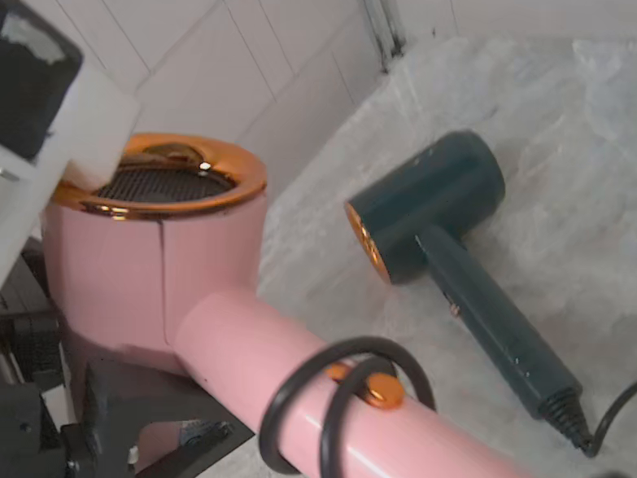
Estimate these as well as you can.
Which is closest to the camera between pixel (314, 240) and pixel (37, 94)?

pixel (37, 94)

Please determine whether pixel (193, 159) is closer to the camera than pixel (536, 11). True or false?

True.

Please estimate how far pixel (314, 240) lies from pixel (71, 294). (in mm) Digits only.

429

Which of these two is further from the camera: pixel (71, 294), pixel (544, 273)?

pixel (544, 273)

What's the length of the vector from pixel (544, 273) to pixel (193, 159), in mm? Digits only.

321

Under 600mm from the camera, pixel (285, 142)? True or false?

False.

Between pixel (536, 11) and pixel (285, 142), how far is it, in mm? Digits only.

305

